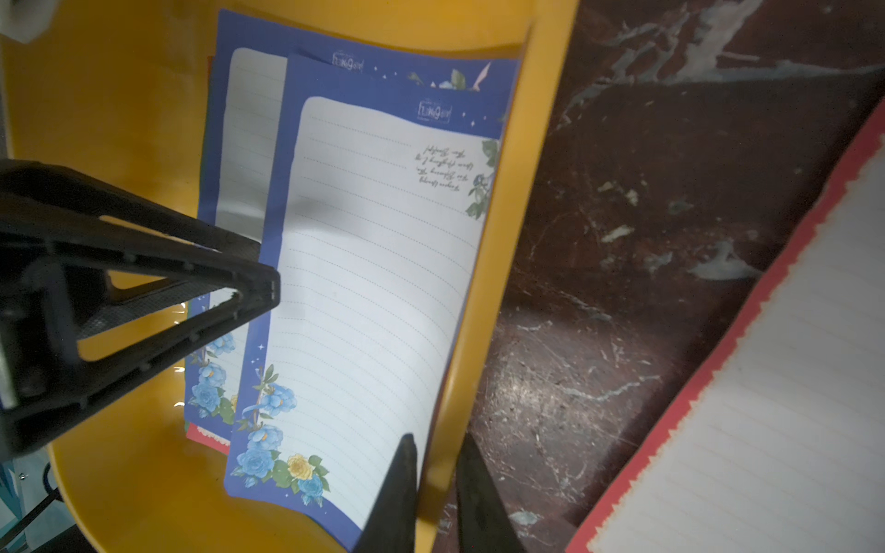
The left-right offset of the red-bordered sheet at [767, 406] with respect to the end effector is 5 in to the right.
